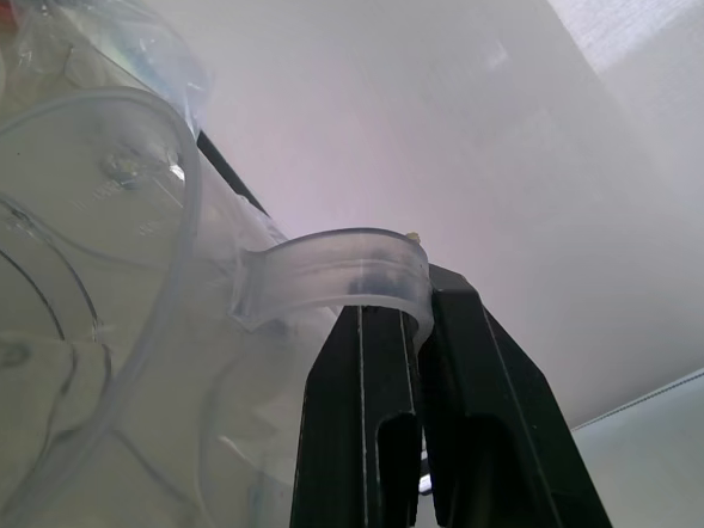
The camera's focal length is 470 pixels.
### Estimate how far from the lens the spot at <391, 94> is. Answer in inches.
Its depth is about 23.7 in.

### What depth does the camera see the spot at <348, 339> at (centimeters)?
It's roughly 7.1 cm from the lens.

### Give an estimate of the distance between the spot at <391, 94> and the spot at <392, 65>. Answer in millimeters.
approx 36 mm

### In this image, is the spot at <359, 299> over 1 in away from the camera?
yes

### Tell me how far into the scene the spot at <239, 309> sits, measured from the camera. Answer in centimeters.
I'd estimate 8.0 cm.

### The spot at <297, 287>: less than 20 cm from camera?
yes

